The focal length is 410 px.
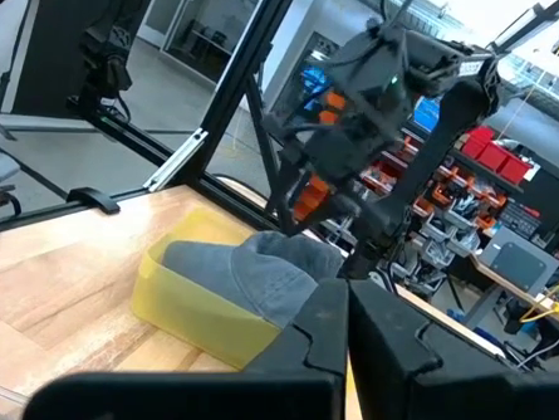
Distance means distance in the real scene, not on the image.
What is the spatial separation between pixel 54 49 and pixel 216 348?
2.390 metres

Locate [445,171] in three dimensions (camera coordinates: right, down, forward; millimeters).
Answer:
(790, -182, 1895)

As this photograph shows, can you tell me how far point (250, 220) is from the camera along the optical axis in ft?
2.364

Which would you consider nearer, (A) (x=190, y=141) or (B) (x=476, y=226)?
(A) (x=190, y=141)

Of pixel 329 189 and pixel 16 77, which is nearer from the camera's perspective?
pixel 329 189

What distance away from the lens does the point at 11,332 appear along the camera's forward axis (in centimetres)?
31.8

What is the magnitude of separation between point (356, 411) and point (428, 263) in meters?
1.662

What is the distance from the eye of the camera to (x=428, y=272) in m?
1.968

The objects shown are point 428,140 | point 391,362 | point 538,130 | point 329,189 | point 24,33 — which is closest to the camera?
point 391,362

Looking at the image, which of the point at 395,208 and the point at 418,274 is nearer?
the point at 395,208

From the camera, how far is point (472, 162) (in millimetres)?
1868

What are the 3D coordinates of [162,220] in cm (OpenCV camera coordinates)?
(-16.3, 1.5, 58.4)

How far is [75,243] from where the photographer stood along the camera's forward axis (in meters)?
0.447

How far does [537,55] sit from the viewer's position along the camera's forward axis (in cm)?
336.4

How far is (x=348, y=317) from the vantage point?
84mm

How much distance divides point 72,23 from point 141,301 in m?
2.349

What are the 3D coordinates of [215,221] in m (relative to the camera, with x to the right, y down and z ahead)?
(-0.099, 0.019, 0.648)

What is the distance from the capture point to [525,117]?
352.1 cm

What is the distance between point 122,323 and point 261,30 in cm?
49.7

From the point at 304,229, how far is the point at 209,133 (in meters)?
0.335

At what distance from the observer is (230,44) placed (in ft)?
14.938

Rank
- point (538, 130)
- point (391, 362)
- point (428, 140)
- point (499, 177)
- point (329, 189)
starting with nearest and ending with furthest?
point (391, 362) < point (329, 189) < point (428, 140) < point (499, 177) < point (538, 130)

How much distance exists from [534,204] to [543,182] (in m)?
0.194
